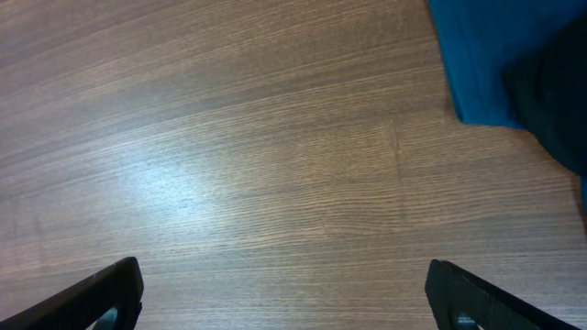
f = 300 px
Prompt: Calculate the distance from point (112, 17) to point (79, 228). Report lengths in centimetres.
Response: ~26.1 centimetres

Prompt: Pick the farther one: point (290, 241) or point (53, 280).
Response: Point (53, 280)

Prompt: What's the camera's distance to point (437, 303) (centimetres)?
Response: ~8.9 centimetres

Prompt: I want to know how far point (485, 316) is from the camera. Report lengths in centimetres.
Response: ~6.9 centimetres

